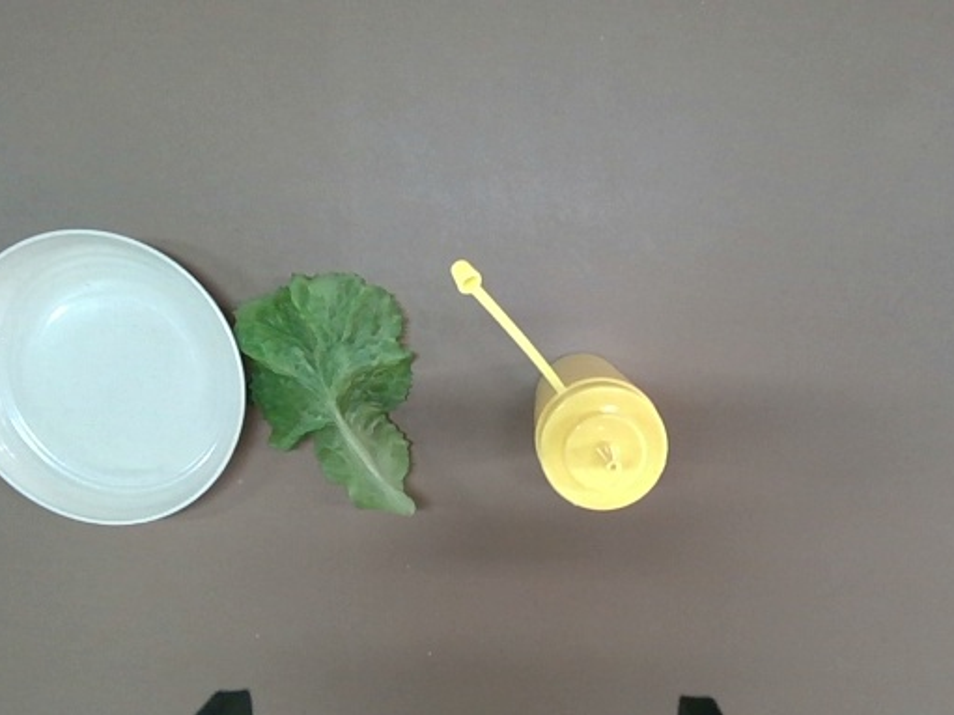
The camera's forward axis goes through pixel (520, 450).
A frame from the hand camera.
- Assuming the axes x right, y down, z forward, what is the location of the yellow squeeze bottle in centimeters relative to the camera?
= 3.7, -1.0, 33.5
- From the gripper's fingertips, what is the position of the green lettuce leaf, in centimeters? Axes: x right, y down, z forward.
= -12.2, -13.4, 32.2
